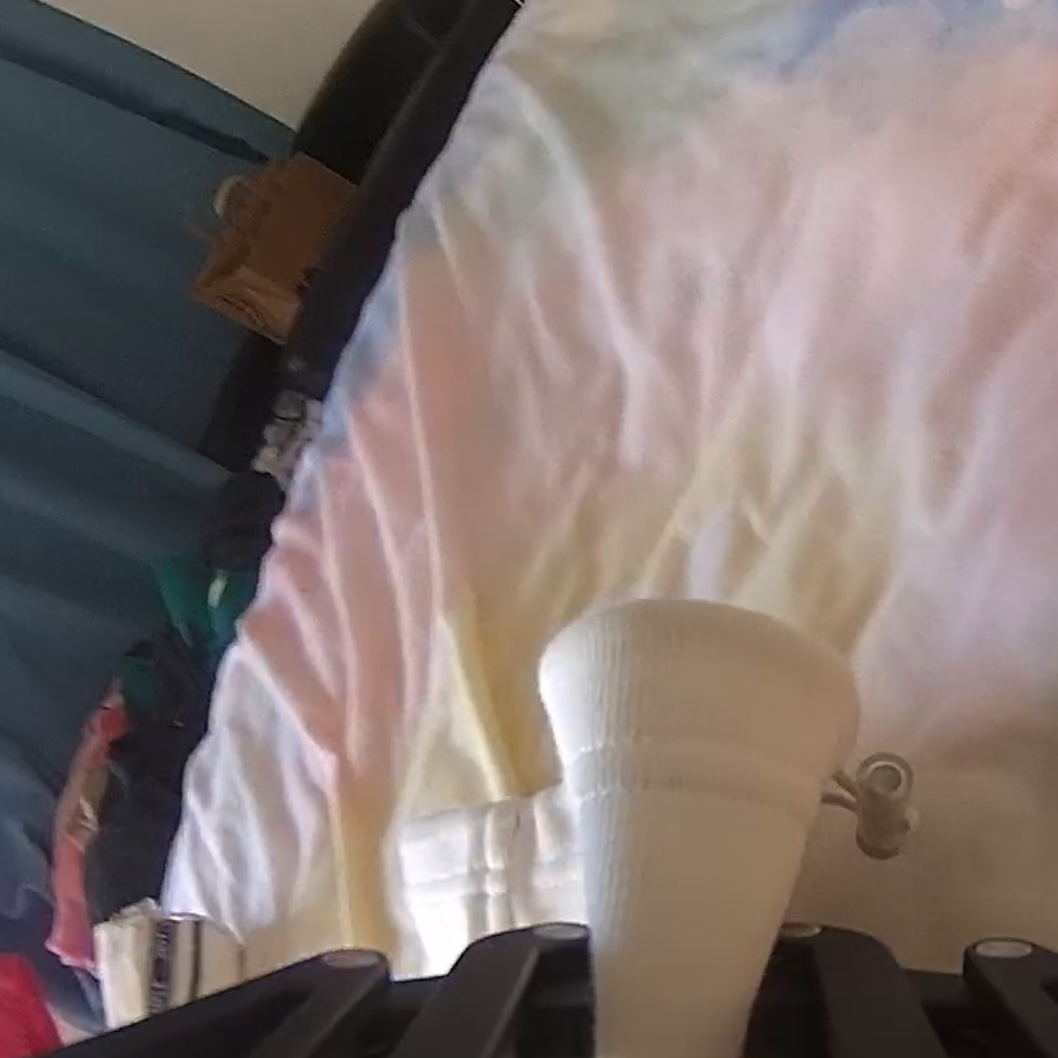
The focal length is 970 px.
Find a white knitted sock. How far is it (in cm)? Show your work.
Location: (699, 721)
Opposite edges: (686, 601), (742, 1041)
Apparent size = √((742 - 686)² + (1041 - 601)²) = 444 px
True size ≈ 4.9 cm
Distance from the camera = focal length · true size / apparent size = 970 · 4.9 / 444 = 10.7 cm
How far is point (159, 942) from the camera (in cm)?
43.1
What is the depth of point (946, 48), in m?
0.26
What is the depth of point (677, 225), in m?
0.36
